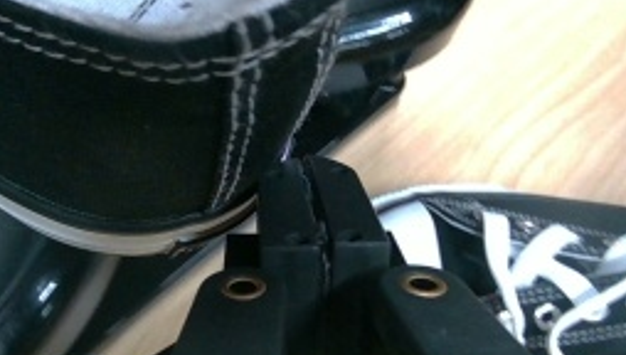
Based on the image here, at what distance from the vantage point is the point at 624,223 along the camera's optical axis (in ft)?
0.75

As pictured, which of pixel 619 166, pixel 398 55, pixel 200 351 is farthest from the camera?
pixel 619 166

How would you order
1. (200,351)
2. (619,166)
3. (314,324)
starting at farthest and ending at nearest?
(619,166) → (314,324) → (200,351)

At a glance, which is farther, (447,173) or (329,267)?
(447,173)

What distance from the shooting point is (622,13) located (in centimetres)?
35.2

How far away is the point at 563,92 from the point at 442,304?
0.28 m

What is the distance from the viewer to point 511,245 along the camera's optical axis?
0.21 metres

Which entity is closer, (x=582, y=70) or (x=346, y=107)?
(x=346, y=107)

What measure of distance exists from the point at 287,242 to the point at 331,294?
11 millimetres

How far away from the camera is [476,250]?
212 millimetres

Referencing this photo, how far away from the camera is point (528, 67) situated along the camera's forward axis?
32.0 cm

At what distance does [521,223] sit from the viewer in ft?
0.72

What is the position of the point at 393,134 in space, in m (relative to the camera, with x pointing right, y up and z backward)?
(0.041, 0.022, -0.286)

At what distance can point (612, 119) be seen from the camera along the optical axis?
1.033 ft

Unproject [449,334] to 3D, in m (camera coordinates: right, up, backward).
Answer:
(0.017, -0.020, -0.067)

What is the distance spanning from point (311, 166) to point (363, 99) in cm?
16.6

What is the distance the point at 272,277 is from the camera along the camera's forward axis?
7.9cm

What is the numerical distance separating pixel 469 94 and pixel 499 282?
134mm

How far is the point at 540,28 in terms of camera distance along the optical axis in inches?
13.19

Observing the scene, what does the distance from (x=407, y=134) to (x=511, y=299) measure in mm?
114

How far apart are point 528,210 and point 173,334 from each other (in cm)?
15.7

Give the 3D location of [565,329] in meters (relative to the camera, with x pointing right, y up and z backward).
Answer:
(0.090, -0.055, -0.198)
